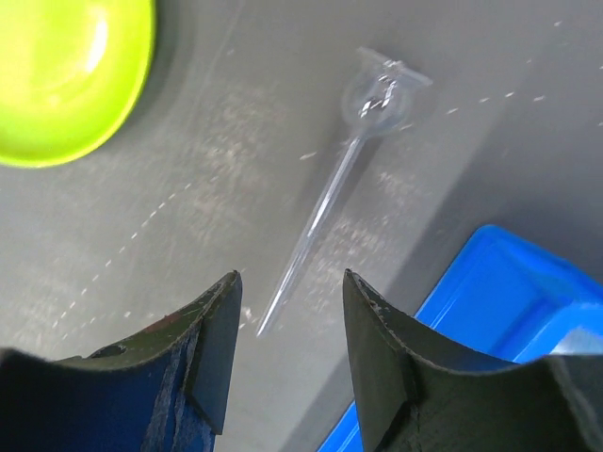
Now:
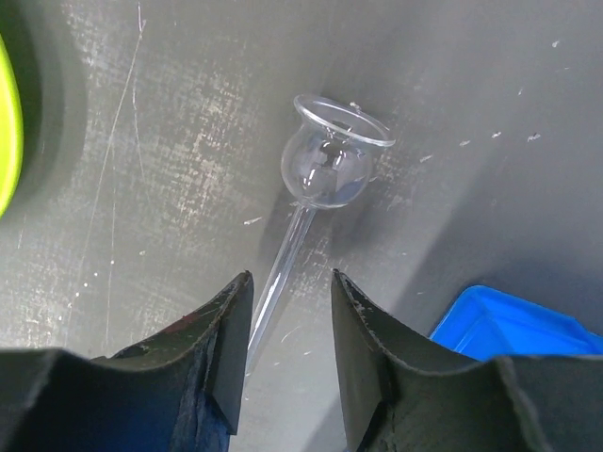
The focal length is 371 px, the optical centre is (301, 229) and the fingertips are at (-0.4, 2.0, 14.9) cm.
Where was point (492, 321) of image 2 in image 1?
[502, 259]
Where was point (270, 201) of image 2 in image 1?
[325, 139]
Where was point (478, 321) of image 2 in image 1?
[489, 258]
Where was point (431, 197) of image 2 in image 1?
[454, 145]
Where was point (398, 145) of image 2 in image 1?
[430, 98]
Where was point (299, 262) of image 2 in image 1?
[343, 195]
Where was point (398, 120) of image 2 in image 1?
[432, 76]
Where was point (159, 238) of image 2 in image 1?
[230, 166]
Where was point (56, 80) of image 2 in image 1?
[174, 28]
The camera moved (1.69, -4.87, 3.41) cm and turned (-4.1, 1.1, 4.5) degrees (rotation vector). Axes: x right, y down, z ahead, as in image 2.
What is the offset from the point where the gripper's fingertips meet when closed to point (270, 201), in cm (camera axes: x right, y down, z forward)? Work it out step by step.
In image 1: (325, 139)
Lens distortion: small
Corrected for the turn = (325, 139) rotated by (4.1, -1.1, -4.5) degrees = (310, 109)
Disparity in y = 109 - 201 = -92 px
Pixels from centre = 109 - 229 = -120 px
Depth = (focal length * move down - pixels from centre * move ahead) / disparity = (371 * (-4.87) - (-120) * 3.41) / (-92) = (-1806.77 - (-409.2)) / (-92) = -1397.57 / (-92) = 15.2 cm
Right of the camera = (x - centre x) * depth / focal length = (270 - 301) * 15.2 / 371 = -1.3 cm
Down from the camera = (y - centre y) * depth / focal length = (201 - 229) * 15.2 / 371 = -1.1 cm
Offset = (right, down, depth) - fingertips = (-1.3, -1.1, 15.2) - (-0.4, 2.0, 14.9) = (-0.9, -3.1, 0.3) cm
Between the fingers? no
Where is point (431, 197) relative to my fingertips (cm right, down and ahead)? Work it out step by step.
In image 1: (454, 145)
Lens distortion: small
Corrected for the turn = (454, 145) rotated by (4.1, -1.1, -4.5) degrees = (441, 106)
Disparity in y = 106 - 197 = -91 px
Pixels from centre = 106 - 229 = -123 px
Depth = (focal length * move down - pixels from centre * move ahead) / disparity = (371 * (-4.87) - (-123) * 3.41) / (-91) = (-1806.77 - (-419.43)) / (-91) = -1387.34 / (-91) = 15.2 cm
Right of the camera = (x - centre x) * depth / focal length = (431 - 301) * 15.2 / 371 = 5.3 cm
Down from the camera = (y - centre y) * depth / focal length = (197 - 229) * 15.2 / 371 = -1.3 cm
Offset = (right, down, depth) - fingertips = (5.3, -1.3, 15.2) - (-0.4, 2.0, 14.9) = (5.7, -3.3, 0.3) cm
Between the fingers? no
